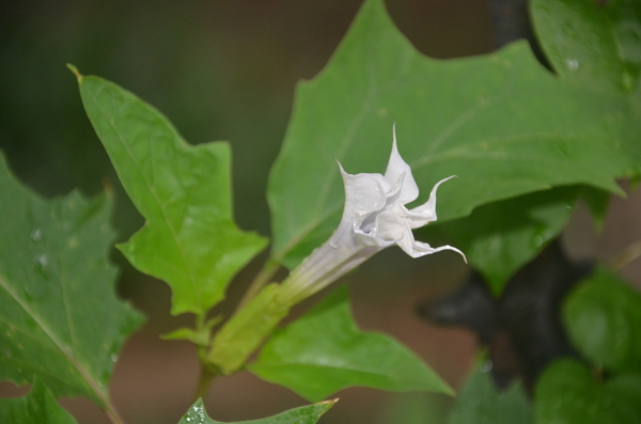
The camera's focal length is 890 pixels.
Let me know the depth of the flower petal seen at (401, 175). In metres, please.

About 0.217 metres from the camera.

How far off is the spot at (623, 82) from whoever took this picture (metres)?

The camera is 0.289 metres from the spot at (623, 82).

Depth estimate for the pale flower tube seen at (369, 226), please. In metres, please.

Close to 0.227 metres.

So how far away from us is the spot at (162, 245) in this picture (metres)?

About 0.246 metres from the camera.

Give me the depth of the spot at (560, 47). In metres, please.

I'd say 0.284 metres.

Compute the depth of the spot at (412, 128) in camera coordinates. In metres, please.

0.287 metres, roughly.

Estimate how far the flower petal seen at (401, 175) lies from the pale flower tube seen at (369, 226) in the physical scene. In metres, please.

0.018 metres or so.

